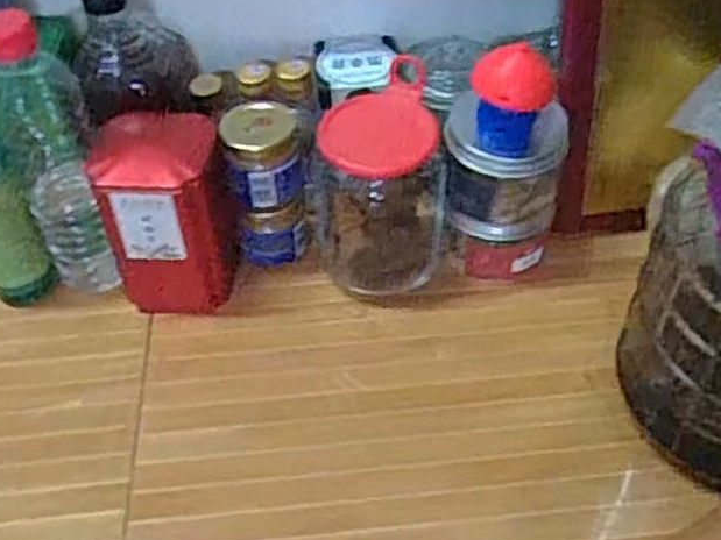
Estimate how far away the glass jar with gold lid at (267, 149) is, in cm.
62.6
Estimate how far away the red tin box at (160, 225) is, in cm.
62.5
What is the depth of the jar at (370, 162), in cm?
63.1
